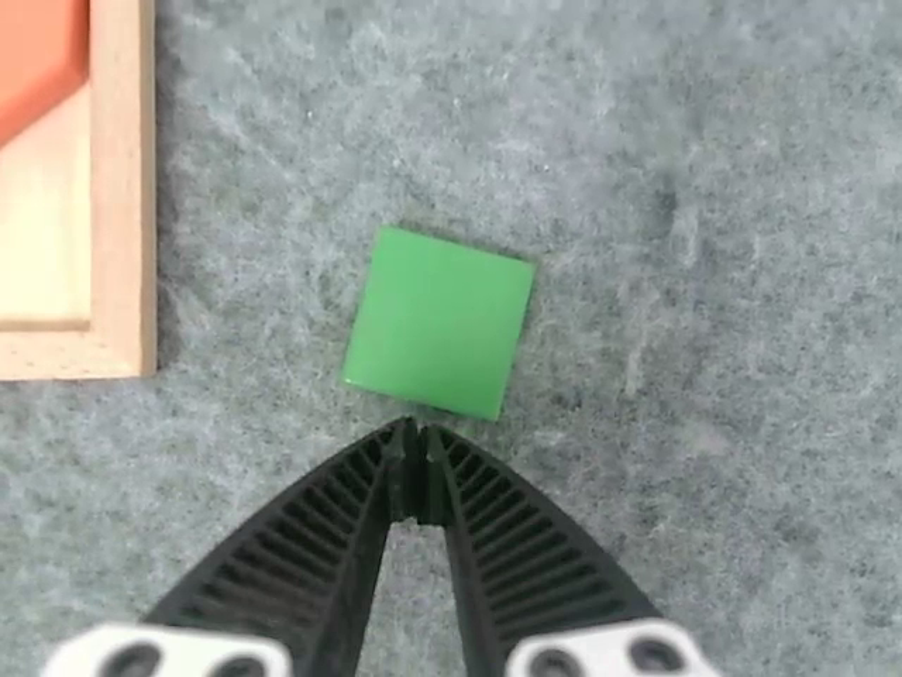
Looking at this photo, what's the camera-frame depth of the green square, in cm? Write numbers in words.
fourteen centimetres
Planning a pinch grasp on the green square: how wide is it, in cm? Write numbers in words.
four centimetres
